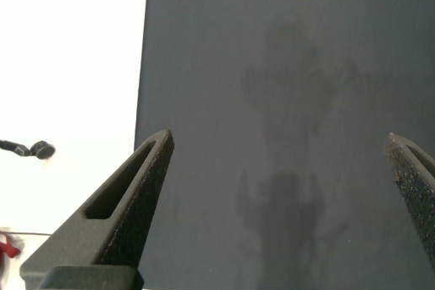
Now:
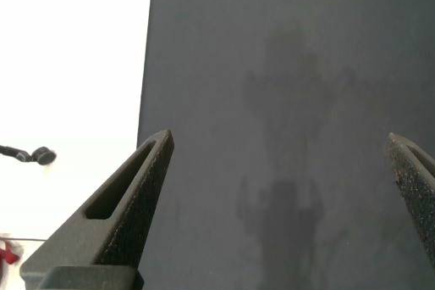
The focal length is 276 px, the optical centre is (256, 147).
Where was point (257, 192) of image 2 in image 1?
[257, 189]
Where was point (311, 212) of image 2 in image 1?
[312, 209]
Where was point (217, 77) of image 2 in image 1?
[215, 71]
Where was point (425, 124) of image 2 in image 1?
[428, 119]
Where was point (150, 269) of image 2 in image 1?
[149, 265]
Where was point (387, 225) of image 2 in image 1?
[388, 222]
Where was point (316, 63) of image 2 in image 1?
[317, 56]
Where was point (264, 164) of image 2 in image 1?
[264, 161]
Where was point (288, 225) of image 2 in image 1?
[288, 223]
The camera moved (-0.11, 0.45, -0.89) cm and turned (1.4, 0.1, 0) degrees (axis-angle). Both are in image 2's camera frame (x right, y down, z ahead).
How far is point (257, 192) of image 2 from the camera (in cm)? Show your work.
In image 1: (257, 189)
Lens distortion: small
Corrected for the turn = (257, 189) rotated by (-1.4, -0.1, 0) degrees = (257, 196)
Disparity in y = 196 - 192 = 4 px, too small to triangulate
Depth: about 45.1 cm
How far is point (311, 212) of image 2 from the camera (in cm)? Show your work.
In image 1: (312, 209)
Lens distortion: small
Corrected for the turn = (312, 209) rotated by (-1.4, -0.1, 0) degrees = (312, 216)
Disparity in y = 216 - 212 = 4 px, too small to triangulate
Depth: about 43.9 cm
